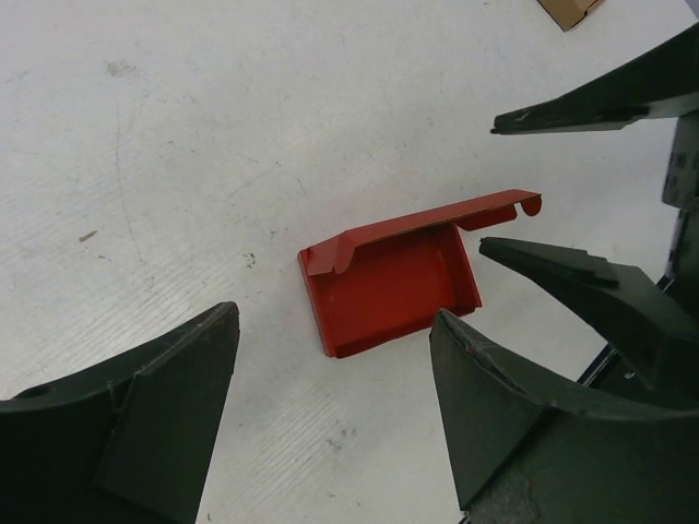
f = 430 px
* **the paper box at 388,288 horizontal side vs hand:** Right.
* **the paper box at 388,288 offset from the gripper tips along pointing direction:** 13 centimetres.
